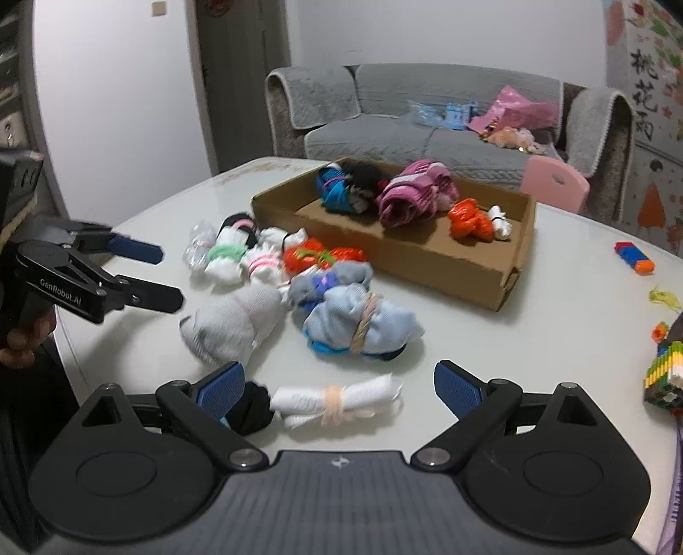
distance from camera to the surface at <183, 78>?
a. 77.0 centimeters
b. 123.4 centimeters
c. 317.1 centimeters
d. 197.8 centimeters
b
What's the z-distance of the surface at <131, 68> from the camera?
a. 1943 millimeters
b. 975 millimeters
b
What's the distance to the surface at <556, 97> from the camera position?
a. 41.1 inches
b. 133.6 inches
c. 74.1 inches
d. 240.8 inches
a
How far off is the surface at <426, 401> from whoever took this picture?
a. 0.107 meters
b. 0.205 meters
b
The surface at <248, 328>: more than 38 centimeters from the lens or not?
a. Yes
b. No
b
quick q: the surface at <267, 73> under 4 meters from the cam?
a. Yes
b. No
a
